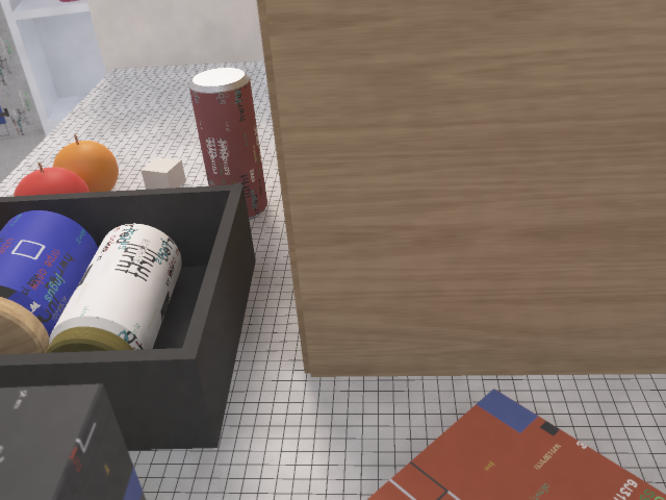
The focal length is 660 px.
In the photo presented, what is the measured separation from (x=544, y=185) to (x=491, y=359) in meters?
0.130

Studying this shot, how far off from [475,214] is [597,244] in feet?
0.242

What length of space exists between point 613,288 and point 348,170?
175mm

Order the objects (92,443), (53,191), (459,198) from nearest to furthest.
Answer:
(92,443)
(459,198)
(53,191)

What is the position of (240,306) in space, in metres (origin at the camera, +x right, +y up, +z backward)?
(-0.069, -0.043, -0.496)

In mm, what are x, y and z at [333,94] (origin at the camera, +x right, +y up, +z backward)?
(0, 79, -335)

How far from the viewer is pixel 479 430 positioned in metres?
0.380

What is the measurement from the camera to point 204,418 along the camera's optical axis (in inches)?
15.36

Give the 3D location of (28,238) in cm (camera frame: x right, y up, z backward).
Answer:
(-21.9, 0.9, -47.2)

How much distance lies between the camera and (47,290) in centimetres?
44.8

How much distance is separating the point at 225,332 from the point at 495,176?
204 millimetres

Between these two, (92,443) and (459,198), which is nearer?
(92,443)

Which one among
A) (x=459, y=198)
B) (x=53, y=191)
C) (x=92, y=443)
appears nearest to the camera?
(x=92, y=443)

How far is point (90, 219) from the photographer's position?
539 mm

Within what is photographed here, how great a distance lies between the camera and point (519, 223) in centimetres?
37.2

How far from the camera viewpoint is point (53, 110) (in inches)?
65.01

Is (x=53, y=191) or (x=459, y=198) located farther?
(x=53, y=191)

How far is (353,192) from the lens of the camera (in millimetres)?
367

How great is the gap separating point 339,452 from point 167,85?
70.8 cm

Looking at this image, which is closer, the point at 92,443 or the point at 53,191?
the point at 92,443

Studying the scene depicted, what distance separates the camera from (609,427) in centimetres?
39.8

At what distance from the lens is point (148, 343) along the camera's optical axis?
43.6 centimetres
